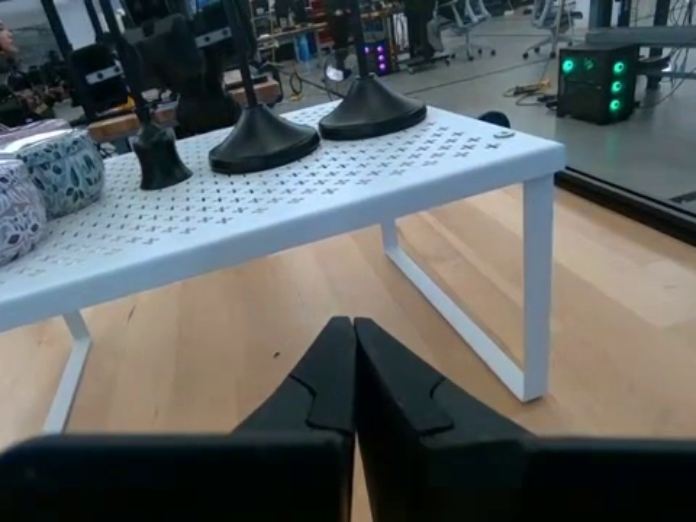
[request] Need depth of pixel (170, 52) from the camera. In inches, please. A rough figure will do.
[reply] The depth is 17 inches.
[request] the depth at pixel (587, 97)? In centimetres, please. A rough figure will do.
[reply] I'd estimate 329 centimetres.
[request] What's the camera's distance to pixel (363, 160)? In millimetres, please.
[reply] Depth: 242 millimetres.
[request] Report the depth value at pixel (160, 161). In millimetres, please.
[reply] It's 260 millimetres away.
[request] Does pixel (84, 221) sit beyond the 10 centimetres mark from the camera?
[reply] yes
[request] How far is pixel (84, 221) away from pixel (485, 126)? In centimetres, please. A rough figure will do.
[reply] It comes to 22 centimetres.
